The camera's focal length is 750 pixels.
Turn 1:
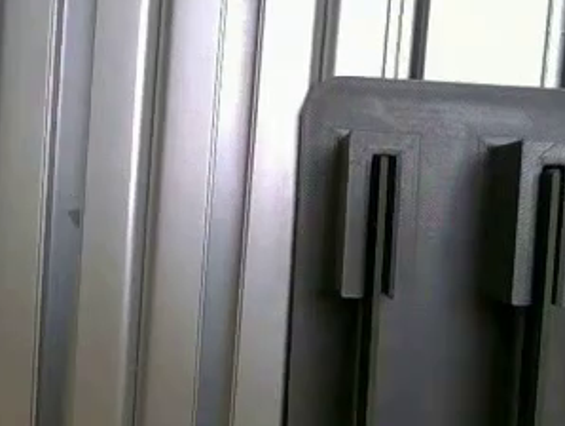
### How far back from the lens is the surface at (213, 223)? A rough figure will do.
In camera coordinates, the surface at (213, 223) has a depth of 19 centimetres.

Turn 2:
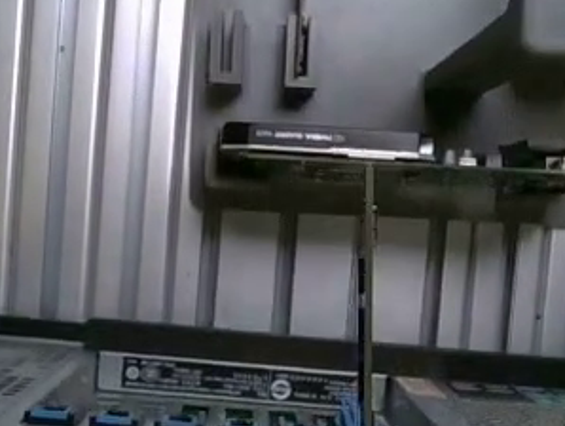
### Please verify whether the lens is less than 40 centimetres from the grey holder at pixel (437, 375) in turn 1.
Yep

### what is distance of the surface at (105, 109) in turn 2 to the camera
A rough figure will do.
The estimated depth of the surface at (105, 109) in turn 2 from the camera is 38 centimetres.

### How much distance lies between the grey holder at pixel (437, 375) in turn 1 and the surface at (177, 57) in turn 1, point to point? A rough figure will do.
The grey holder at pixel (437, 375) in turn 1 and the surface at (177, 57) in turn 1 are 10 centimetres apart.

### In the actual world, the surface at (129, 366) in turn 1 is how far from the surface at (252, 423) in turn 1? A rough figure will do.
The distance from the surface at (129, 366) in turn 1 to the surface at (252, 423) in turn 1 is 3 centimetres.

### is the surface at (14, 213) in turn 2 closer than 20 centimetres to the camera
Nope

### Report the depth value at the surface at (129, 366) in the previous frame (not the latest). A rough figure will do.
Relative to the camera, the surface at (129, 366) in the previous frame (not the latest) sits at a depth of 19 centimetres.

